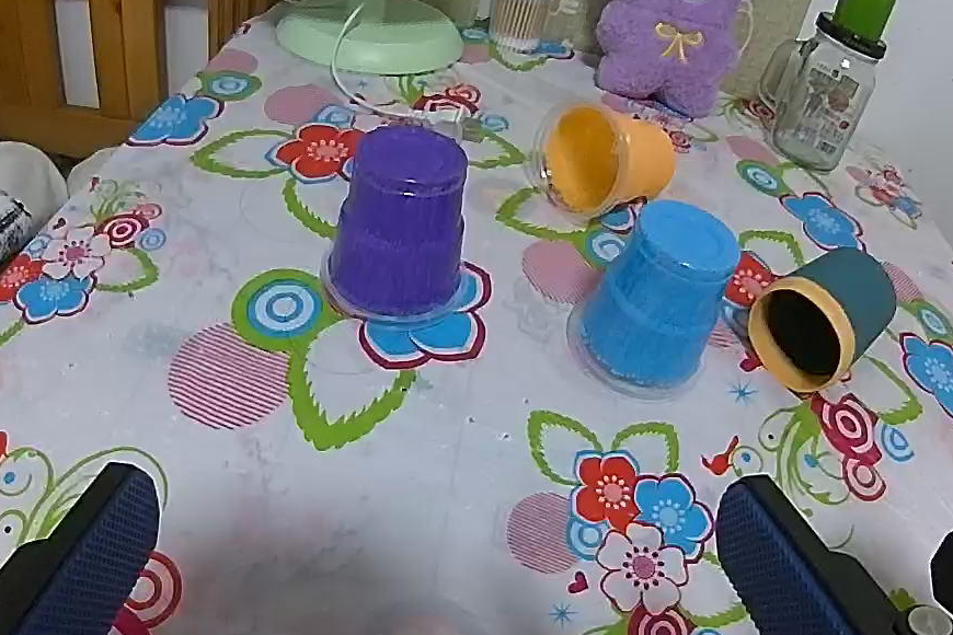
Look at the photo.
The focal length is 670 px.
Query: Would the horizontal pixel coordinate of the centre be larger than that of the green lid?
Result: no
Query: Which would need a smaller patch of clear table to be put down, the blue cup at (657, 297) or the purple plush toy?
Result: the blue cup
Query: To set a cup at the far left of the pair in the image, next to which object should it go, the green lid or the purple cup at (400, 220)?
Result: the purple cup
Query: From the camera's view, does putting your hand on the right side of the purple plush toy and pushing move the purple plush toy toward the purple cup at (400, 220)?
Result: yes
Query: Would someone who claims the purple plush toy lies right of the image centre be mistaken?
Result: no
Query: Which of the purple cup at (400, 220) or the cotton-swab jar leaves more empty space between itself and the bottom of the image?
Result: the cotton-swab jar
